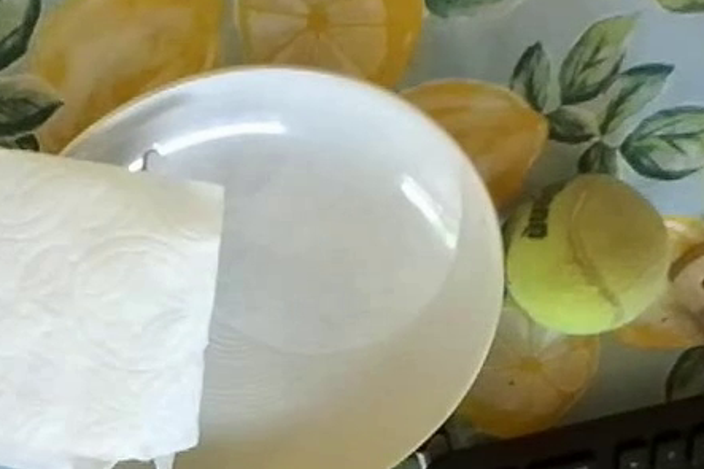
Suppose you trimmed away the left half of the picture. Would most of the tennis ball remain? Yes.
If a crop mistakenly cut the tennis ball out of the photo, which half was kept, left or right? Left.
